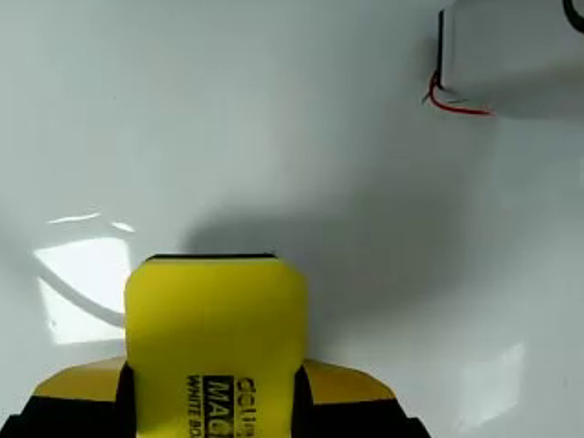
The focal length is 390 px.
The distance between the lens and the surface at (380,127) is 15.6 centimeters.
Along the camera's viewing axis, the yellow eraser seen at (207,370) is 9.3 centimeters out.
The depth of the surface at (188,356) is 9.3 centimeters.
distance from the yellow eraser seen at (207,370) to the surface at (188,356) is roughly 0.6 centimeters
